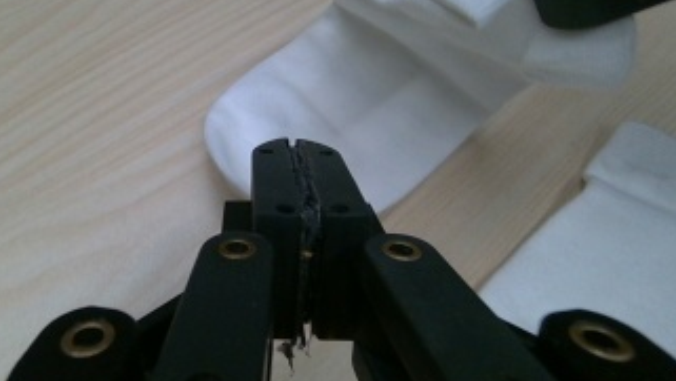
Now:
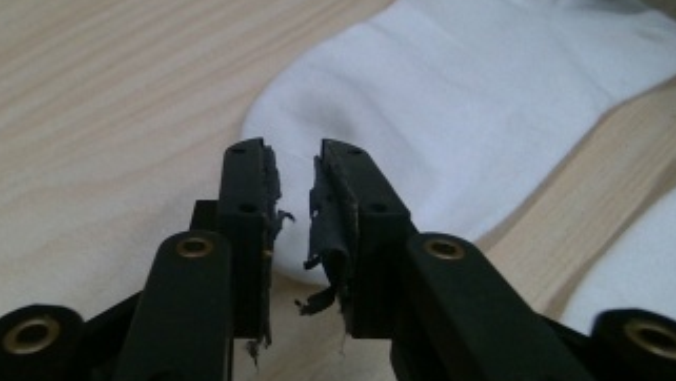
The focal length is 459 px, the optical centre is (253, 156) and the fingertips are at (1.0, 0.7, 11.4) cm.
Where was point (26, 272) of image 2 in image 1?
[23, 301]
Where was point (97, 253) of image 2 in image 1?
[81, 283]
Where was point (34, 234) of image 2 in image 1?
[29, 269]
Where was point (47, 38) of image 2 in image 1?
[38, 100]
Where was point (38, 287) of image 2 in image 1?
[33, 312]
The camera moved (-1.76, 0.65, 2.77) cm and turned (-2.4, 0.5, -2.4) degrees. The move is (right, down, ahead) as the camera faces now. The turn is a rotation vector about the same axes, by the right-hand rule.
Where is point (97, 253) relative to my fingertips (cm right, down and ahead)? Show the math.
Match in image 1: (81, 283)
Lens distortion: small, but the point shifts too little to triangulate reliably
Depth ≈ 12.5 cm
Right of the camera = (x - centre x) × depth / focal length = (97 - 253) × 12.5 / 459 = -4.2 cm
Down from the camera = (y - centre y) × depth / focal length = (253 - 156) × 12.5 / 459 = 2.6 cm
Offset = (right, down, depth) - fingertips = (-4.2, 2.6, 12.5) - (1.0, 0.7, 11.4) = (-5.2, 1.9, 1.1) cm
Between the fingers? no
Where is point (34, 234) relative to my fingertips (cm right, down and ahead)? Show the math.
Match in image 1: (29, 269)
Lens distortion: small, but the point shifts too little to triangulate reliably
Depth ≈ 12.7 cm
Right of the camera = (x - centre x) × depth / focal length = (34 - 253) × 12.7 / 459 = -6.1 cm
Down from the camera = (y - centre y) × depth / focal length = (234 - 156) × 12.7 / 459 = 2.2 cm
Offset = (right, down, depth) - fingertips = (-6.1, 2.2, 12.7) - (1.0, 0.7, 11.4) = (-7.1, 1.5, 1.3) cm
Between the fingers? no
